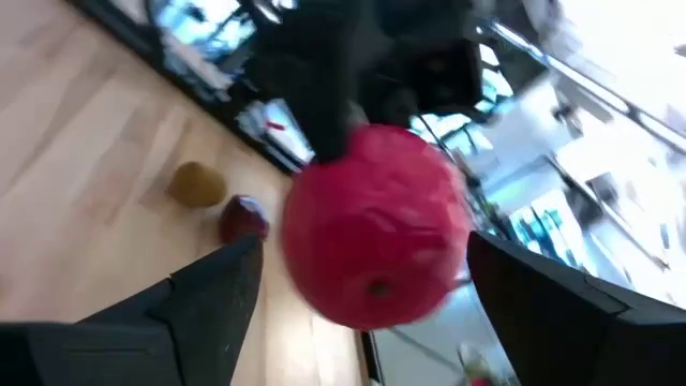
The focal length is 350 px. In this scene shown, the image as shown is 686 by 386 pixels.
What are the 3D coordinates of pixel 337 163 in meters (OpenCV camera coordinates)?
(-0.001, -0.010, 0.123)

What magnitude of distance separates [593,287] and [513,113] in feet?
16.385

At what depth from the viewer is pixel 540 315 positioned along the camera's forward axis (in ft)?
0.244

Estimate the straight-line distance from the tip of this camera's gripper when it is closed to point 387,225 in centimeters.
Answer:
0.9

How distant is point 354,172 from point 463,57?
122 millimetres

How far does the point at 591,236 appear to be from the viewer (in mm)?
4221

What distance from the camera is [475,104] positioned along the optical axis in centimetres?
21.2

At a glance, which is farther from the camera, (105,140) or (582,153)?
(582,153)

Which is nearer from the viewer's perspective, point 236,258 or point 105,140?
point 236,258

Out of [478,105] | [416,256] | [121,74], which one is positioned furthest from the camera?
[121,74]

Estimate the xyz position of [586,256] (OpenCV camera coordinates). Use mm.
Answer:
(3018, 798, 4232)

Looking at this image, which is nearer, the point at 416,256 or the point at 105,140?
the point at 416,256

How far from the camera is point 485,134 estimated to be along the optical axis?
15.058 feet

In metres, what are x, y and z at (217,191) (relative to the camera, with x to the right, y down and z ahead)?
(-0.164, 0.000, 0.463)

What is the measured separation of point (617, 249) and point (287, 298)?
16.306ft

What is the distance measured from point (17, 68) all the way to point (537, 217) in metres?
4.970

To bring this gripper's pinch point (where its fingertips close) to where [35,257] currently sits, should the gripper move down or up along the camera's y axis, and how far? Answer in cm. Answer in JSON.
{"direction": "down", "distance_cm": 3.7}

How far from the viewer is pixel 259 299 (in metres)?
0.477

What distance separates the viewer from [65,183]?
34.7cm

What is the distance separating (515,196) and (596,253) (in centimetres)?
113.6

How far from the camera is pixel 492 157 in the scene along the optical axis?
4.579 m

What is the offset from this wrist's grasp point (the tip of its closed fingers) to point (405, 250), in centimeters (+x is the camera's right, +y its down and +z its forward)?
(1.0, 0.0, 0.2)

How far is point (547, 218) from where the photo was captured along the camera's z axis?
14.387 feet

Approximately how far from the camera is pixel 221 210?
517 mm

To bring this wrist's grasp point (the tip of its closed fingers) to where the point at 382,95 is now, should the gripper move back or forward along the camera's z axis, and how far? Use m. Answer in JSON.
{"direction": "forward", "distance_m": 0.097}

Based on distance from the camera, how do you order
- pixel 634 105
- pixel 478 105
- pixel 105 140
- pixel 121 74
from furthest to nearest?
pixel 634 105 → pixel 121 74 → pixel 105 140 → pixel 478 105
